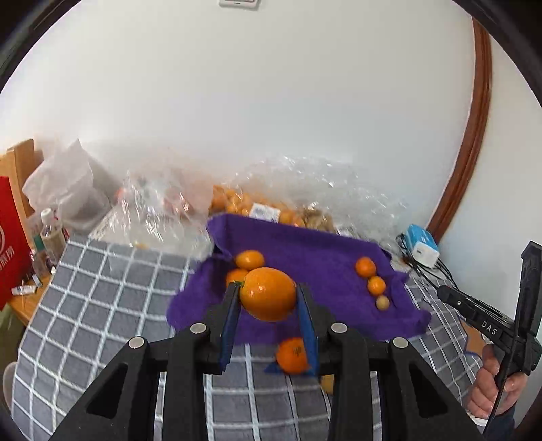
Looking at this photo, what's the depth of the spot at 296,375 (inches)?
~7.6 in
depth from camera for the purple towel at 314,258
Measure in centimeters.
~37.4 cm
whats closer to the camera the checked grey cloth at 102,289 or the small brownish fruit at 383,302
the checked grey cloth
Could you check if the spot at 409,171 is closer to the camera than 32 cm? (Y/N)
N
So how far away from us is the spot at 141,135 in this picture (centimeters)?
~39.7 cm
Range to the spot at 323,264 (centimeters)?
~36.4 cm
